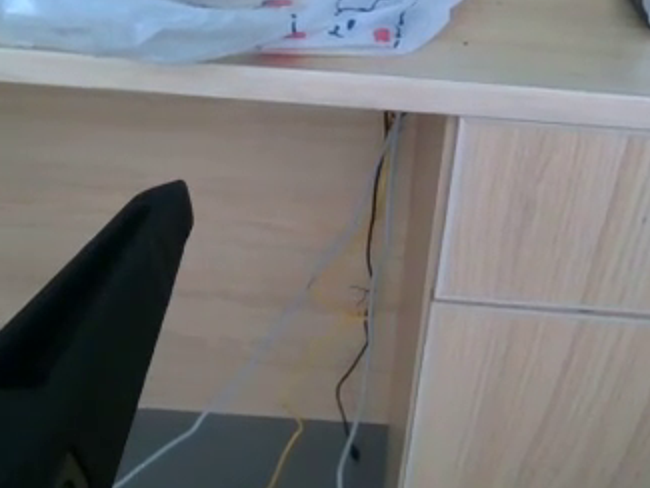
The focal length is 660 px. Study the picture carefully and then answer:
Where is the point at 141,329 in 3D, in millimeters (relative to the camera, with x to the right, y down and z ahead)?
(-29, 14, 108)

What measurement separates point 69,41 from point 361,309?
823 mm

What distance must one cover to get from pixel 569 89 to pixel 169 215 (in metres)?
0.260

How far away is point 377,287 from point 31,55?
2.355 feet

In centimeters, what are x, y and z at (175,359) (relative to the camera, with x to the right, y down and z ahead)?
(-26.8, 20.7, 121.5)

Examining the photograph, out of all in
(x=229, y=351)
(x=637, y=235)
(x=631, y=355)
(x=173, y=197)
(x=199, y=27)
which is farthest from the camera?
(x=229, y=351)

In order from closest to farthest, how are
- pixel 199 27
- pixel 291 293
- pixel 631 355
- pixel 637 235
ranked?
pixel 199 27 < pixel 637 235 < pixel 631 355 < pixel 291 293

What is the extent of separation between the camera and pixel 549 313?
1.366 ft

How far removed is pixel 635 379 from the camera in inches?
17.59

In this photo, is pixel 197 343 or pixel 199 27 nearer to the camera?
pixel 199 27

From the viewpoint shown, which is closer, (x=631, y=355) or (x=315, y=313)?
(x=631, y=355)

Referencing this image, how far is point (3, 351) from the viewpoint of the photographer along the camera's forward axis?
0.088 m

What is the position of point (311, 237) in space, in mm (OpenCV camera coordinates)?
(-22, -9, 988)

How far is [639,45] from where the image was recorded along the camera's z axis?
367mm

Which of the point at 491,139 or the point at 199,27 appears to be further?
the point at 491,139

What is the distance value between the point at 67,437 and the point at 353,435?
3.844ft

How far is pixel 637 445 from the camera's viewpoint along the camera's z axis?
0.490 meters

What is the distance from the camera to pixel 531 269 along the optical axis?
1.293ft

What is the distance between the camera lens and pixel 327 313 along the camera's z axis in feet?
3.567

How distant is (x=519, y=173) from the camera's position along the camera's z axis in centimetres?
35.2

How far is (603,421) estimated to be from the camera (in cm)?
47.7

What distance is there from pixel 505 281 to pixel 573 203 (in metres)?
0.069

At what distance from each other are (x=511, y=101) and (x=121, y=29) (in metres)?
0.183
